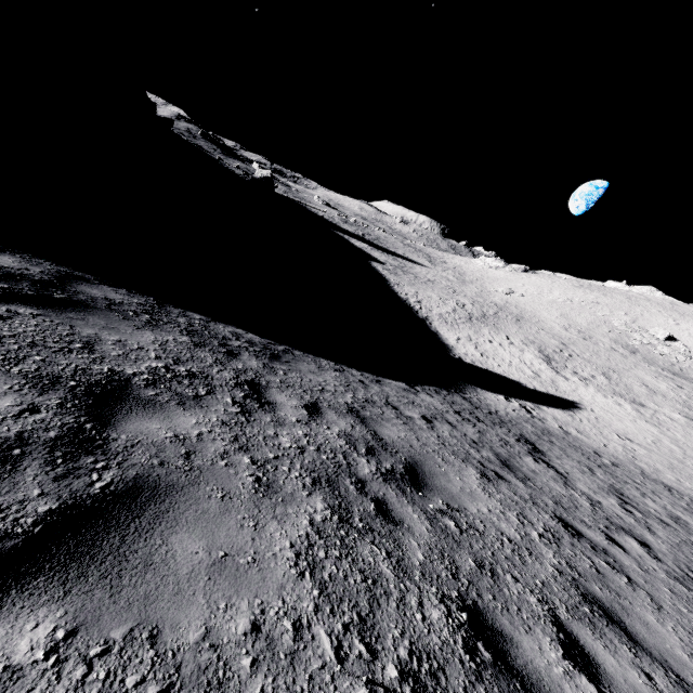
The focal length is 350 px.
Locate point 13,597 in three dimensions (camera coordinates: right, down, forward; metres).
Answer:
(-1.56, 1.18, 1.63)

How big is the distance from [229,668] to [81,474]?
63.5 inches

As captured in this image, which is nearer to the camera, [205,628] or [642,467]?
[205,628]

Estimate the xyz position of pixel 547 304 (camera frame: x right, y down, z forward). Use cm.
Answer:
(3293, -684, 5681)

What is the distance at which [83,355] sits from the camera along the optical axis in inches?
156

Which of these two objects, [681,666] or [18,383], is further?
[681,666]

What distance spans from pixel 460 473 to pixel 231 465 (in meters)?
4.34

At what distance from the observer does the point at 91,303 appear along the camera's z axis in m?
5.55

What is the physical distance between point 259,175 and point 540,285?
61926 mm

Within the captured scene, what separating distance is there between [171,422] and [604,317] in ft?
211

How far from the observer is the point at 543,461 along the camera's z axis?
9992 mm

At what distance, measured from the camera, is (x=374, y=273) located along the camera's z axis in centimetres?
4259

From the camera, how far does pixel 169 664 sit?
1657 mm

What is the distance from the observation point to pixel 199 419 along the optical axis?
12.6 feet

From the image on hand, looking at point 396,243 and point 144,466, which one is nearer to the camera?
point 144,466

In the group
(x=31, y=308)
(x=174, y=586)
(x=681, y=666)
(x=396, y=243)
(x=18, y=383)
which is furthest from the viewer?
(x=396, y=243)

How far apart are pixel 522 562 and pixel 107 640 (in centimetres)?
425

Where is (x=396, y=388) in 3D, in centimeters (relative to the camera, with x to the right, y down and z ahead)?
(166, 138, 1143)

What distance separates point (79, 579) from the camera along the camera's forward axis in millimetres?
1816

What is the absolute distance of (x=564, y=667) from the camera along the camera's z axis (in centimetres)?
285

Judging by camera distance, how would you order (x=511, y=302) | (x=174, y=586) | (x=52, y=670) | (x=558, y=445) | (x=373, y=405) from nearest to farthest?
(x=52, y=670)
(x=174, y=586)
(x=373, y=405)
(x=558, y=445)
(x=511, y=302)

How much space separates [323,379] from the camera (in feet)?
26.4

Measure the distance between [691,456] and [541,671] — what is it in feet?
77.6
